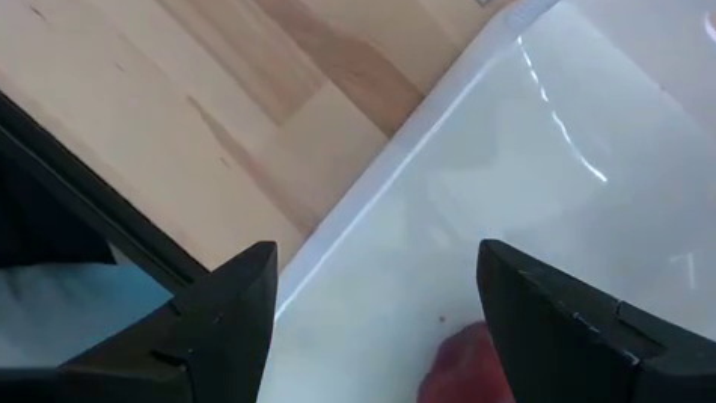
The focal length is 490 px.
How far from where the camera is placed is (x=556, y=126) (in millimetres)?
197

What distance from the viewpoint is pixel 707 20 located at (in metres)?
0.19

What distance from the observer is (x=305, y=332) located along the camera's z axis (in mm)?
227

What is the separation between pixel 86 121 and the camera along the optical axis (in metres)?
0.19

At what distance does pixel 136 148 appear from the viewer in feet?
0.65

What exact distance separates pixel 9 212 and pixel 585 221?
1.759 feet

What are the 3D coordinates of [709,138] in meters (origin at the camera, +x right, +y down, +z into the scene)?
(0.142, -0.026, 0.200)

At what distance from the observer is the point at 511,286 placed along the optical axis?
0.305ft

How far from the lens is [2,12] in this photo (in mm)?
179

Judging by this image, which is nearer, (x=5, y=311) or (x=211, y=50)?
(x=211, y=50)

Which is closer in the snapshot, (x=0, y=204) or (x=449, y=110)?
(x=449, y=110)

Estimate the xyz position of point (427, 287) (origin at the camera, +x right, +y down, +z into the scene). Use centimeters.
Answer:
(3.0, 3.8, 22.0)

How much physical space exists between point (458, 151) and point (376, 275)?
0.212 feet

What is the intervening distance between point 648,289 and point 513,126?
9.5 centimetres

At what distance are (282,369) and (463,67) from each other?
0.16m

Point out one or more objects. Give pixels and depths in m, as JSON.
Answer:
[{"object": "white bin", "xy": [617, 141], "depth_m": 0.200}, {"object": "red apple", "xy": [466, 396], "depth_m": 0.180}]

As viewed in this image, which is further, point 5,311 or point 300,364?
point 5,311

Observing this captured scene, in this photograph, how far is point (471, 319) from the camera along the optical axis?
22.6cm
